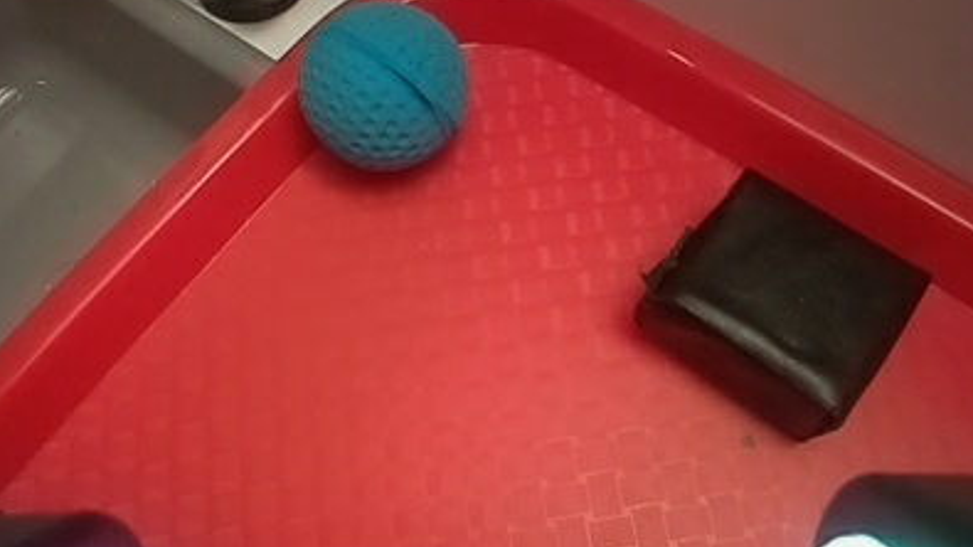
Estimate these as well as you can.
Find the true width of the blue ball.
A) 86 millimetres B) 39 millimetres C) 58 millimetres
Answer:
B)
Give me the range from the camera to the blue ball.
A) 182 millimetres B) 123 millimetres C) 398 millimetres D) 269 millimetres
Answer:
A)
